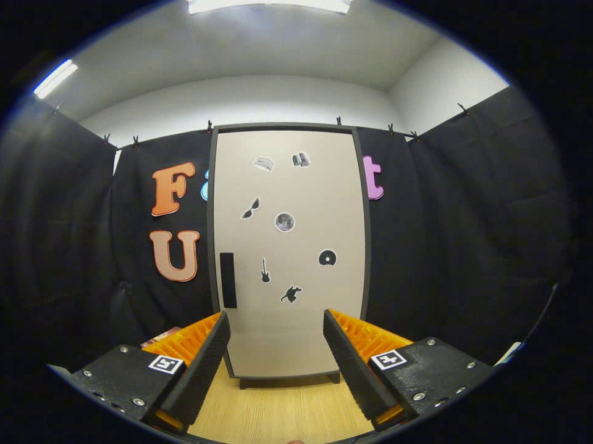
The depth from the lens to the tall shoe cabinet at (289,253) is 17 in.
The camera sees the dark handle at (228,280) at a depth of 16 in.
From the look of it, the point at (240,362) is 15 in from the camera.
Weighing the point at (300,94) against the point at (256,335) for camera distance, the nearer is the point at (256,335).
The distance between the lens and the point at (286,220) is 17 in.
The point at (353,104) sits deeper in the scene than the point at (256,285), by 39 in.
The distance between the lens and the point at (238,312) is 16 in.
